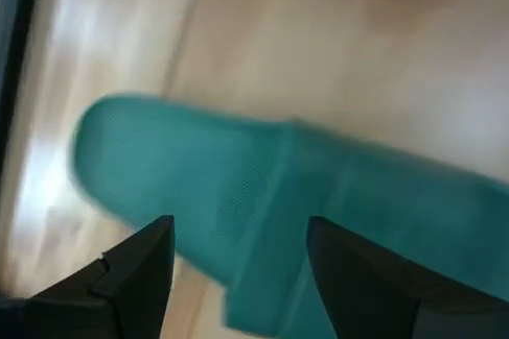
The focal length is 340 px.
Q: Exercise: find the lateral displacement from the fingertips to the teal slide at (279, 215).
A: Right by 1.8 cm.
